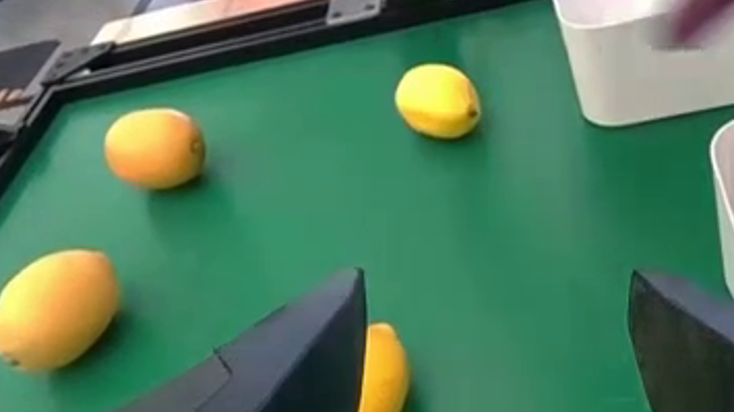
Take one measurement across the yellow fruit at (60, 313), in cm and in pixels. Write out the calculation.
True span ≈ 5.7 cm
Opposite edges: (19, 272), (90, 344)
Apparent span = √((90 - 19)² + (344 - 272)²) = 101 px
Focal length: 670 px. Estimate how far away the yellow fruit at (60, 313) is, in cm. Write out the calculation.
Depth = focal length × true span / apparent span = 670 × 5.7 / 101 = 37.8 cm
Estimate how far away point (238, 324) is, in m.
0.391
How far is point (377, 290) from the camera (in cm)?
38.6
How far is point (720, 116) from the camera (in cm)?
42.9
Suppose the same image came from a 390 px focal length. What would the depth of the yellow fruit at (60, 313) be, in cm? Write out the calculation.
Depth = focal length × true span / apparent span = 390 × 5.7 / 101 = 22.0 cm
